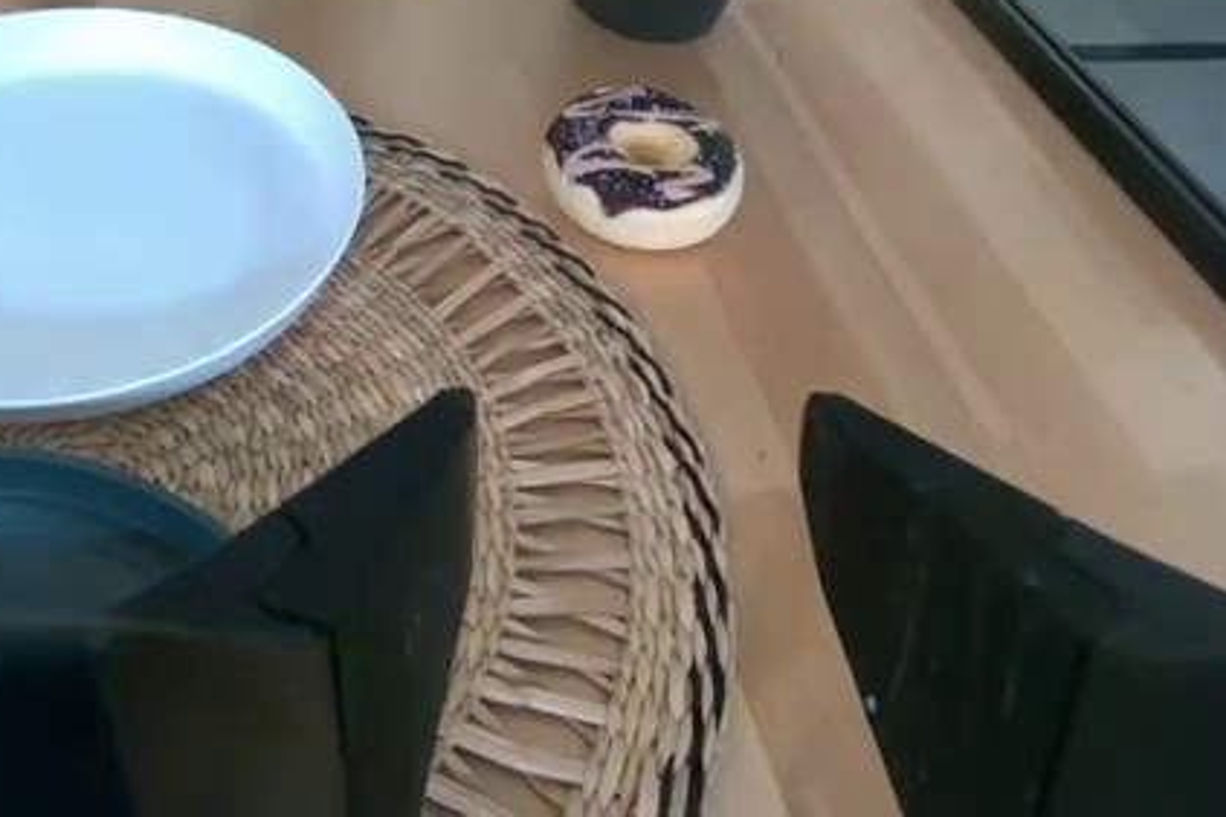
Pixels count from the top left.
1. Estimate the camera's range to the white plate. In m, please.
0.333 m
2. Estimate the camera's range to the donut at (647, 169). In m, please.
0.373 m
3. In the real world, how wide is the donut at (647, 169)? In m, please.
0.080 m
